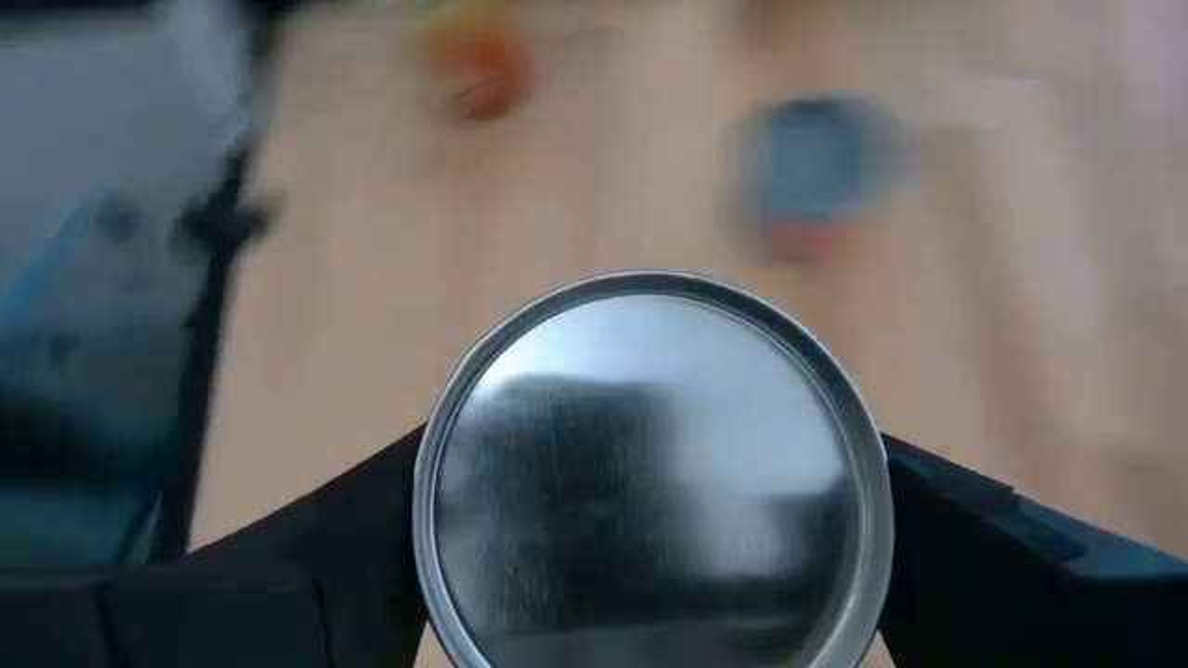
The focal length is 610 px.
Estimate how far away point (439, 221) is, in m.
0.34
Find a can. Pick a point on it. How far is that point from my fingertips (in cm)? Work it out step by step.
Where the fingertips would meet: at (648, 442), depth ~ 10.9 cm
Can: at (654, 529), depth ~ 8.6 cm
Forward = object depth - fingertip depth = 8.6 - 10.9 = -2.3 cm
Right of the fingertips ~ -0.1 cm
Down from the fingertips ~ 0.8 cm
Distance = sqrt(forward**2 + right**2 + down**2) = sqrt((-2.3)**2 + (-0.1)**2 + 0.8**2) = 2.4 cm
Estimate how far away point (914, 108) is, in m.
0.33
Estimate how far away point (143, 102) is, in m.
0.38
